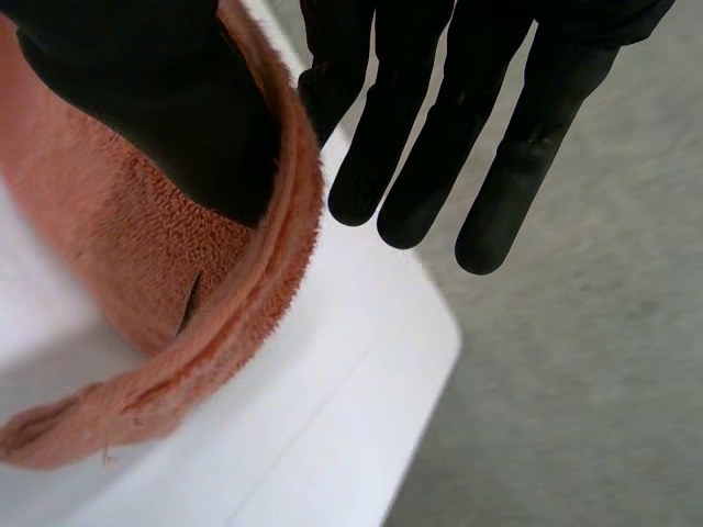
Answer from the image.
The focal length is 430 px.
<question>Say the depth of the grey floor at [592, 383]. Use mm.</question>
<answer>That's 692 mm.</answer>
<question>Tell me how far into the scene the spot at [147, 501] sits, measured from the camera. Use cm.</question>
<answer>Roughly 28 cm.</answer>
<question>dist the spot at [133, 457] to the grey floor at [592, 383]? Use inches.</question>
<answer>About 27 in.</answer>
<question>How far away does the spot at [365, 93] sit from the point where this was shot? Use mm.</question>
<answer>705 mm or so.</answer>
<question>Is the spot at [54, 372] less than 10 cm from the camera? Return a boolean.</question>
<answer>False</answer>
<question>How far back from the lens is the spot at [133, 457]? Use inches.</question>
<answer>The spot at [133, 457] sits about 11 in away.</answer>
